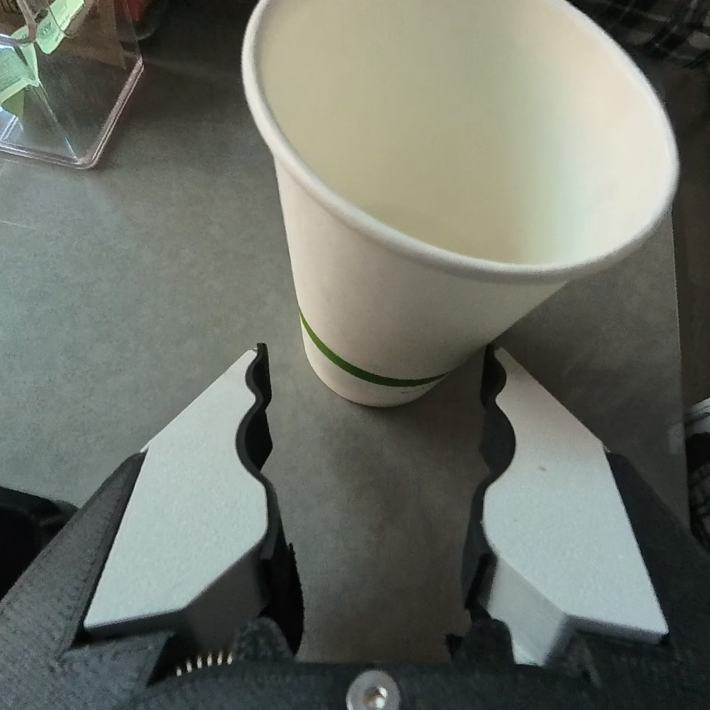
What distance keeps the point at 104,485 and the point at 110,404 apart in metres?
0.090

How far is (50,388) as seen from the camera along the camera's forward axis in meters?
0.162

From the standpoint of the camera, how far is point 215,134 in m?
0.227

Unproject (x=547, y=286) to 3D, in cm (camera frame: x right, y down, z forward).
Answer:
(3.6, -1.2, 7.9)

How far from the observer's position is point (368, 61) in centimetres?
11.7

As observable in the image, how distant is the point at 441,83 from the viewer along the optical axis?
12.4 cm

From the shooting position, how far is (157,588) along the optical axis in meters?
0.063

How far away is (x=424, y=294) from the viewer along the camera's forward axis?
0.281ft

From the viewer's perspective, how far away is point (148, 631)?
2.29 inches

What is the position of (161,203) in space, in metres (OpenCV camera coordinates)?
(-0.084, -0.064, 0.205)

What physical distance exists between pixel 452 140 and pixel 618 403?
138 mm

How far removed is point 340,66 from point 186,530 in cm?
10.9

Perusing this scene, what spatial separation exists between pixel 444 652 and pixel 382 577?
0.032m

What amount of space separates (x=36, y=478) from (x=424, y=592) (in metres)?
0.137

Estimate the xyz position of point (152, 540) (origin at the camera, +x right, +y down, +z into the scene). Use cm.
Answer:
(-3.3, 3.1, 7.1)

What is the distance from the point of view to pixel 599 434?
0.183 metres

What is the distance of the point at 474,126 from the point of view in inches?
5.04
